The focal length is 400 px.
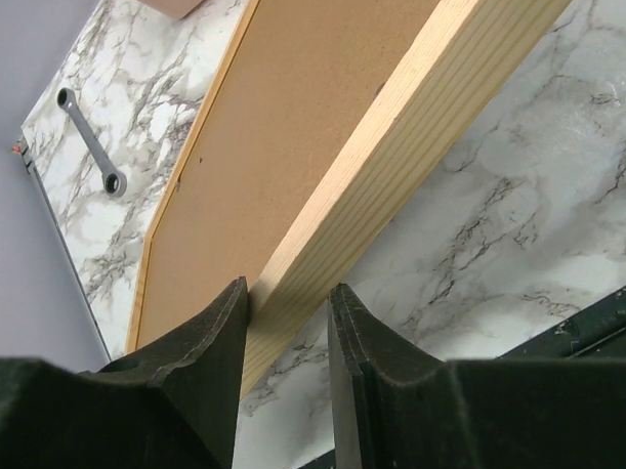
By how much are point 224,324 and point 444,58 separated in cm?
8.3

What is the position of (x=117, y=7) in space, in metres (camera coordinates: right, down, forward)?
(-0.293, -0.340, 0.598)

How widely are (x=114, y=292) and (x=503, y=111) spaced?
0.531 m

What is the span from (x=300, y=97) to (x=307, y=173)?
5.8 cm

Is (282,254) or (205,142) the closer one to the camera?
(282,254)

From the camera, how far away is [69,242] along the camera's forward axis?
62.1 centimetres

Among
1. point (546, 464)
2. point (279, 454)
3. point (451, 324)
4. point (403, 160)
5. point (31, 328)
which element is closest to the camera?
point (546, 464)

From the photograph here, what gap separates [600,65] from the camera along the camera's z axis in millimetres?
311

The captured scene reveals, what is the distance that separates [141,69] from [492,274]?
20.70 inches

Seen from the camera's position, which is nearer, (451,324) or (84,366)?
(451,324)

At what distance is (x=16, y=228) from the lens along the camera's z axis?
64.9 cm

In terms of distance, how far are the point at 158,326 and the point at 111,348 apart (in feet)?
0.993

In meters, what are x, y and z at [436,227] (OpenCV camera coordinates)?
(0.111, -0.006, 0.361)

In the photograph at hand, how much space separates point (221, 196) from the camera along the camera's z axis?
0.891ft

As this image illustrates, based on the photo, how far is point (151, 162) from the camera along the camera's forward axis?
54.2cm

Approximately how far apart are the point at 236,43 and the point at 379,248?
236mm

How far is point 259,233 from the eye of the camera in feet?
0.628

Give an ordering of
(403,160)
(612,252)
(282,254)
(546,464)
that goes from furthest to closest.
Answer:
(612,252), (282,254), (403,160), (546,464)

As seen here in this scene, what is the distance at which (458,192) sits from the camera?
0.355m

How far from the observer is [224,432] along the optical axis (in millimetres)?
100

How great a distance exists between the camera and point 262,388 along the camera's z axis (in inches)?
17.25

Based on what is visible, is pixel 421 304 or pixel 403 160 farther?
pixel 421 304

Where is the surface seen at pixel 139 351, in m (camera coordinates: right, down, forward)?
(-0.036, 0.024, 0.082)
